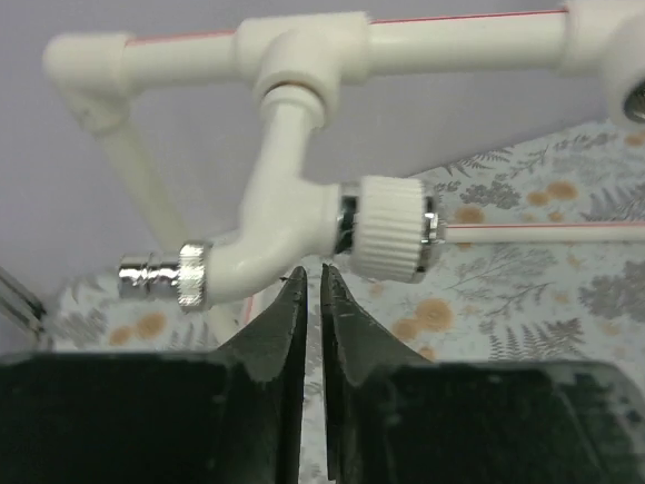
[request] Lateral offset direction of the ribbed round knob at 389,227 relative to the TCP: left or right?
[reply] Easy: right.
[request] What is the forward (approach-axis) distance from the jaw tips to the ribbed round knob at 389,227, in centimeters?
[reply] Close to 1.0 centimeters.
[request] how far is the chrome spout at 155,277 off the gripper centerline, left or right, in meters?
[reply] Something like 0.049 meters left.
